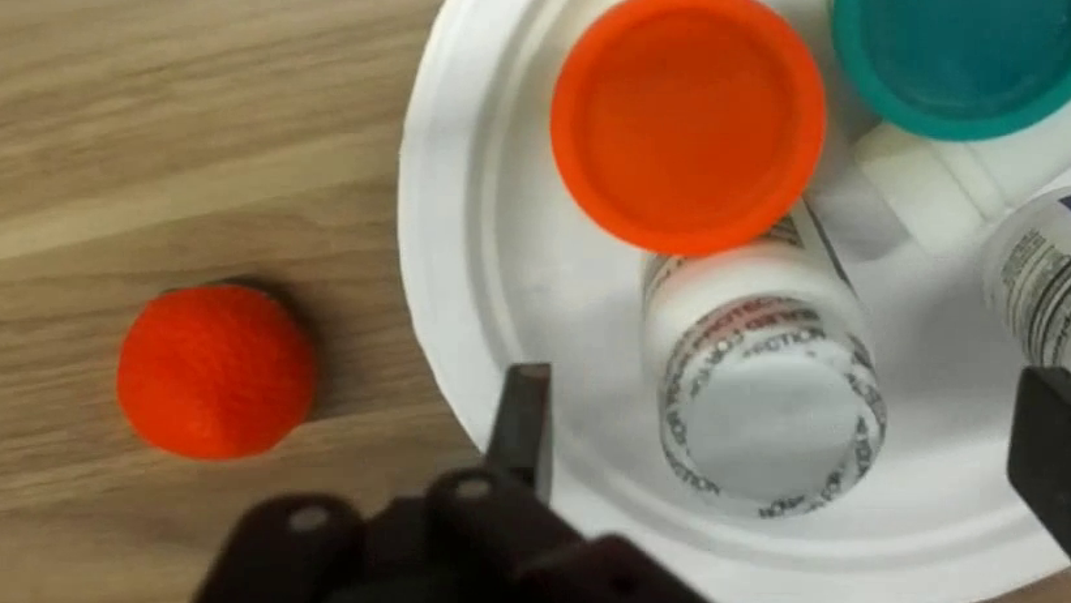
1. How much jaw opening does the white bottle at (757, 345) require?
I'd put it at 38 mm.
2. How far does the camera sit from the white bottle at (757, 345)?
The camera is 162 mm from the white bottle at (757, 345).
